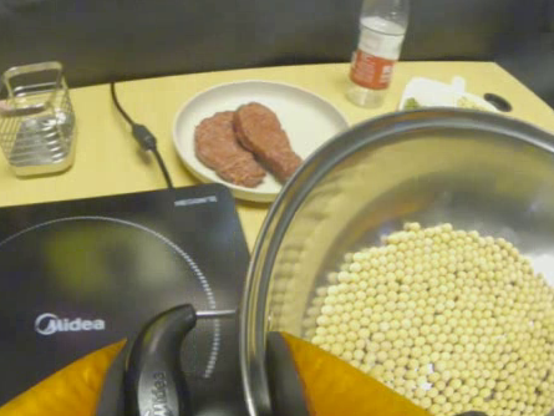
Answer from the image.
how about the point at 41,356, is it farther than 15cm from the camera Yes.
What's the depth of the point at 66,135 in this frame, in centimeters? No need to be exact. 41cm.
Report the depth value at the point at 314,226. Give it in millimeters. 207mm.
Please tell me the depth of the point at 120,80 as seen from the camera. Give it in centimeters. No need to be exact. 54cm.
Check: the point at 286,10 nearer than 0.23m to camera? No.
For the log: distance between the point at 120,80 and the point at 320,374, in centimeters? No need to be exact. 56cm.
